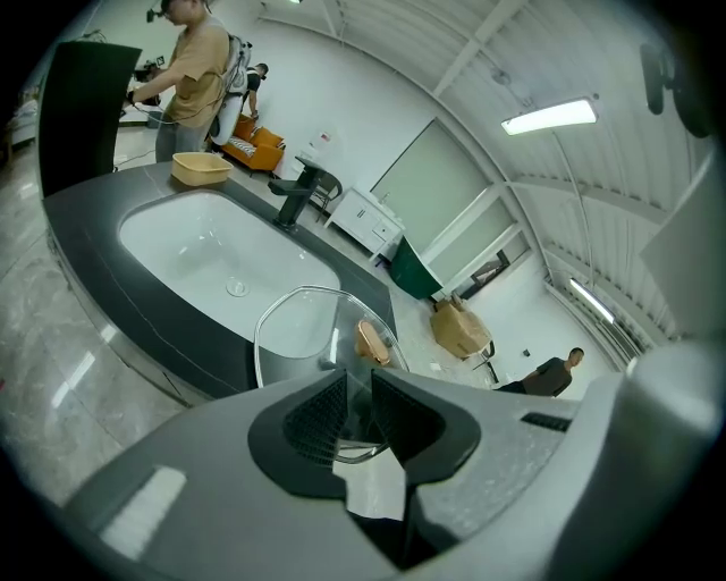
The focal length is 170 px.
- estimated depth of point (x=359, y=140): 2.32 m
- depth at point (x=238, y=209): 0.37 m
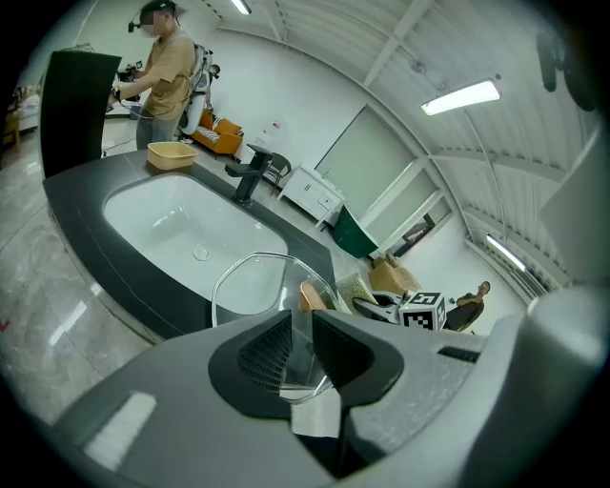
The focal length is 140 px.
- estimated depth of point (x=345, y=275): 2.28 m
- depth at point (x=212, y=151): 2.40 m
